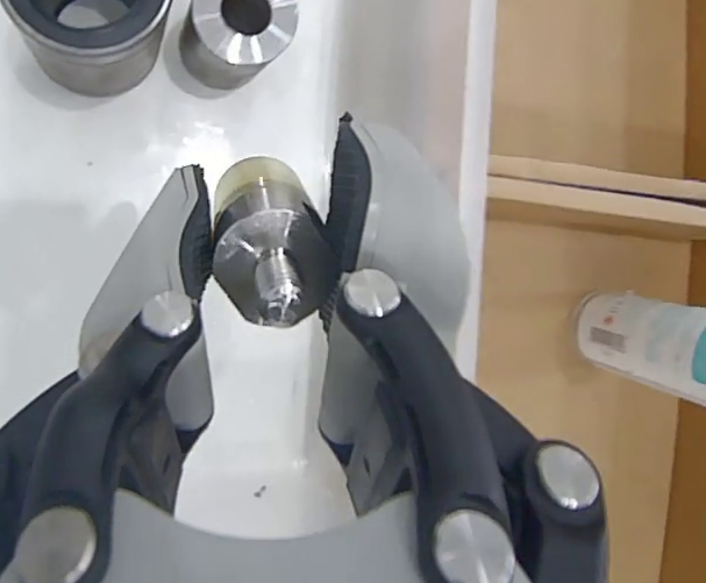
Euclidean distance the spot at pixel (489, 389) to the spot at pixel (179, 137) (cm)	19.3
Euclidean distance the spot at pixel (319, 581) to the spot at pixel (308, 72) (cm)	21.8
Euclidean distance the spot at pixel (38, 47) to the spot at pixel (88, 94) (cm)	5.5
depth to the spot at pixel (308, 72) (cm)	23.9
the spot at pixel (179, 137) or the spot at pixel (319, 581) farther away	spot at pixel (179, 137)
